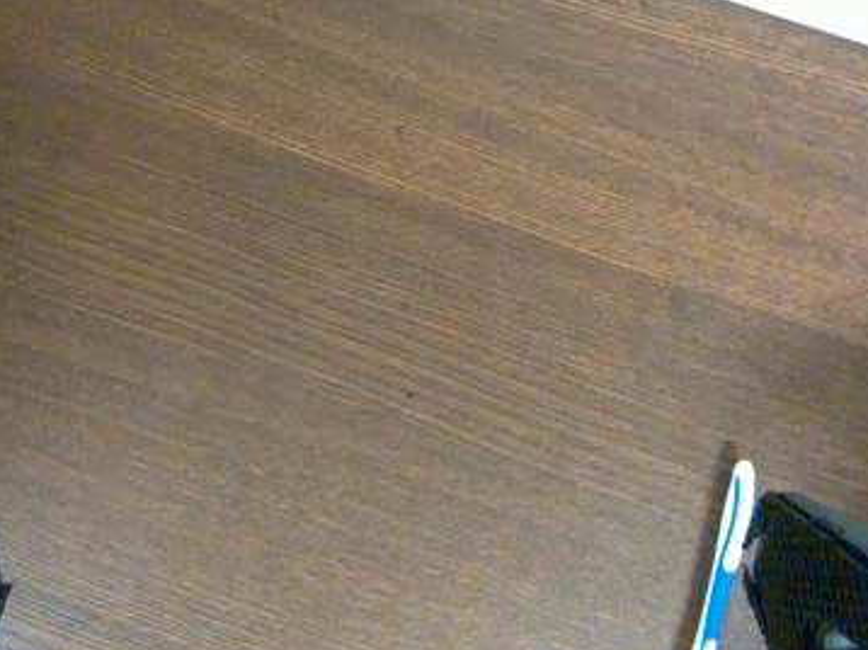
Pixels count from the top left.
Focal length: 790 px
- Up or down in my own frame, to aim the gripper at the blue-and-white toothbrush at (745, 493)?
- down
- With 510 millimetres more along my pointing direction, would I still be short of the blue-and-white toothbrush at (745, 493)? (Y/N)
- N
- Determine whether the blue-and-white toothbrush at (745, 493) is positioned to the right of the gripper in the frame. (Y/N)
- Y
